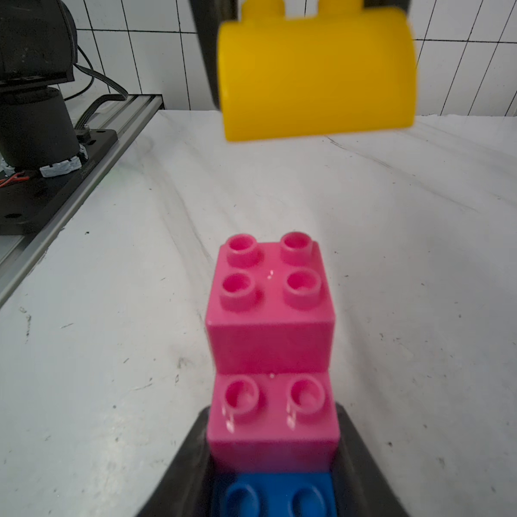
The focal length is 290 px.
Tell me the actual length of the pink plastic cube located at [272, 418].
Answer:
1.4 inches
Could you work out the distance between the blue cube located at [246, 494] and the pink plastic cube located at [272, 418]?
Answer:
0.8 inches
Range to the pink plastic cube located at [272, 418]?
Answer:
3.1 inches
